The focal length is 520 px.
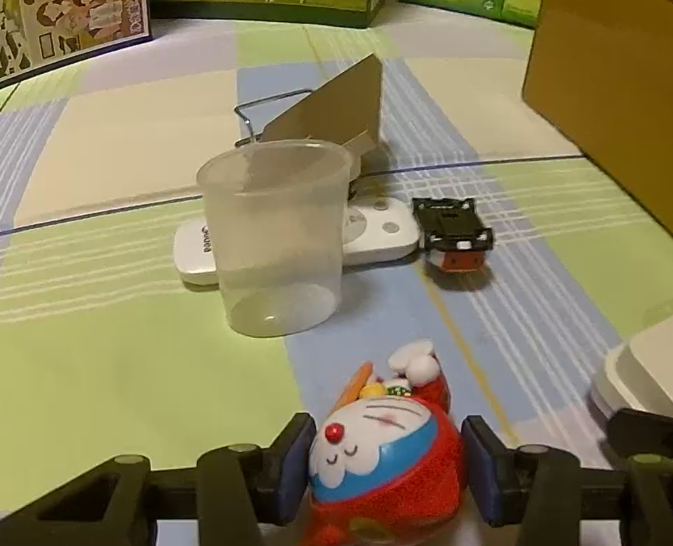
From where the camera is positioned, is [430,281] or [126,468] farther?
[430,281]

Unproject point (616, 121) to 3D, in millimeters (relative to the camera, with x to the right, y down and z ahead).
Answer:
(178, -101, 291)

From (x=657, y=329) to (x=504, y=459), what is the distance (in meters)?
0.11

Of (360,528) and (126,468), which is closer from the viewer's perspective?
(126,468)

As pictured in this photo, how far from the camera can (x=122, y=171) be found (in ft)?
0.98

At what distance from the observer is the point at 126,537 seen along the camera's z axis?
6.8 centimetres

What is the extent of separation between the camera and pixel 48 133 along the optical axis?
1.098 ft

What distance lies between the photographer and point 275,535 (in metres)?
0.14

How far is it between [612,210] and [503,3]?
369mm

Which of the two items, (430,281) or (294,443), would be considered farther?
(430,281)

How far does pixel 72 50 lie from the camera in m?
0.42

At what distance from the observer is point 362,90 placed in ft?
0.85

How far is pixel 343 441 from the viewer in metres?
0.12

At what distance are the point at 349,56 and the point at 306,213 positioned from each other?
309 mm

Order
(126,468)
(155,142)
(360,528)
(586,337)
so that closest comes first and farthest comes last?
(126,468) → (360,528) → (586,337) → (155,142)

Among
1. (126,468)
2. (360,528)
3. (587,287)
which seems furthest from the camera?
(587,287)

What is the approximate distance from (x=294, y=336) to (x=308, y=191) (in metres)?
0.07

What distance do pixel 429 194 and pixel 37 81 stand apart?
14.98 inches

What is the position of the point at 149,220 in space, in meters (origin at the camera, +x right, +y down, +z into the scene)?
(-0.100, -0.029, 0.264)

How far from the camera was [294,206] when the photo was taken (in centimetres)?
17.1

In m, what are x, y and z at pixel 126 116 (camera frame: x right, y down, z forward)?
(-0.155, -0.115, 0.349)

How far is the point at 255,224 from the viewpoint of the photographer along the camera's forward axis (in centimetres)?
17.3

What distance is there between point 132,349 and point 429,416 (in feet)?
0.43
